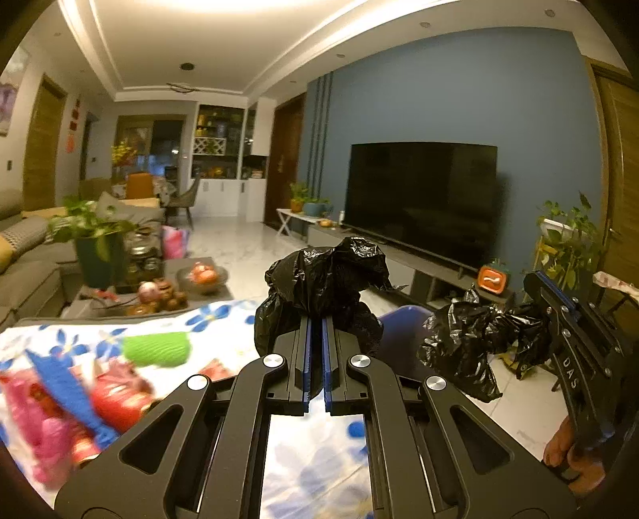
Input: Depth estimate for the tabletop at [224, 319], please.
Output: 0.43 m
Input: Depth estimate for the blue chair at [403, 339], please.
Output: 0.49 m
Input: Depth estimate for point [274, 306], please.
Output: 0.12 m
Input: Depth estimate for point [388, 349], please.
Output: 0.48 m
Input: Depth estimate for point [242, 150], please.
Output: 4.44 m
Input: Depth estimate for point [277, 64], please.
Output: 2.70 m
